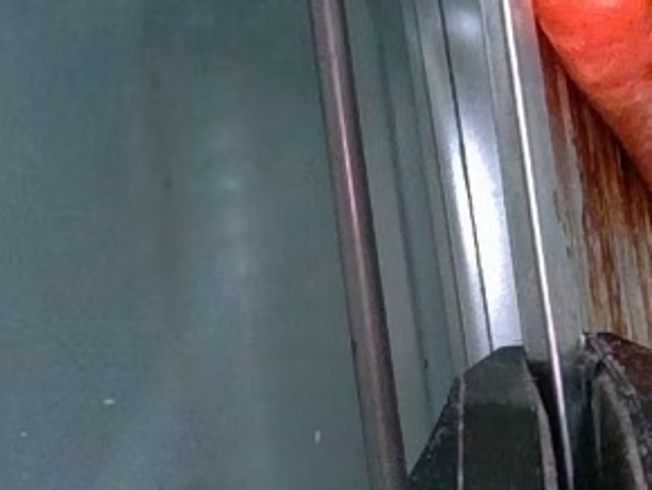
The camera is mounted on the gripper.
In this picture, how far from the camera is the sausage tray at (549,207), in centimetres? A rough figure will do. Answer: Approximately 9 cm.
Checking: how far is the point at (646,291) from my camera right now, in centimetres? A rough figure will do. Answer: Estimated at 14 cm.
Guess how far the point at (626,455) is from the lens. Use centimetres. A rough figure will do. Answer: 7 cm or so.
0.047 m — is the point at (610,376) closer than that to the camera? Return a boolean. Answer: False
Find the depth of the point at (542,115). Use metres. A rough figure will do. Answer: Roughly 0.10 m from the viewpoint.
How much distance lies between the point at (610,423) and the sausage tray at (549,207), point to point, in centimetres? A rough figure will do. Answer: About 3 cm.
